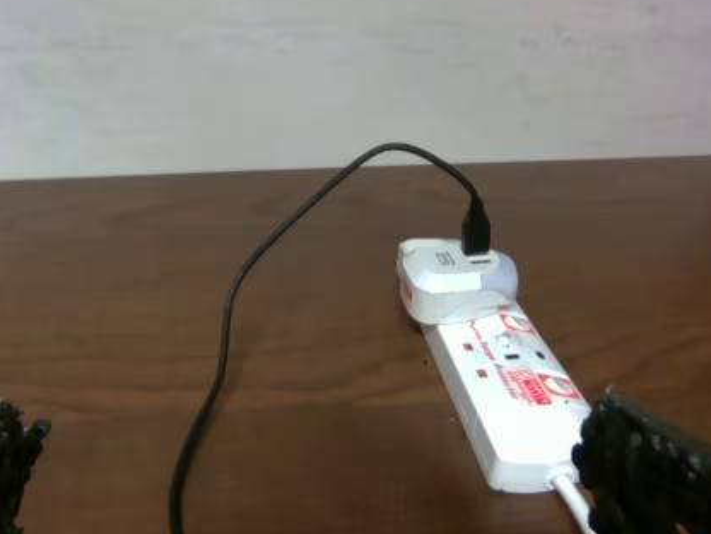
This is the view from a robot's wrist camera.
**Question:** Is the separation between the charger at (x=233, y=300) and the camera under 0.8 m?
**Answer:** Yes

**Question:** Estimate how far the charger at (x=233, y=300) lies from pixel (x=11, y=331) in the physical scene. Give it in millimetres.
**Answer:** The estimated distance from the charger at (x=233, y=300) to pixel (x=11, y=331) is 159 mm.

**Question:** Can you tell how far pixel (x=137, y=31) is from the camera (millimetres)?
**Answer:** The distance between the lens and pixel (x=137, y=31) is 511 mm.

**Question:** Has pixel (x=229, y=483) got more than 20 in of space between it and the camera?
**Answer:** No

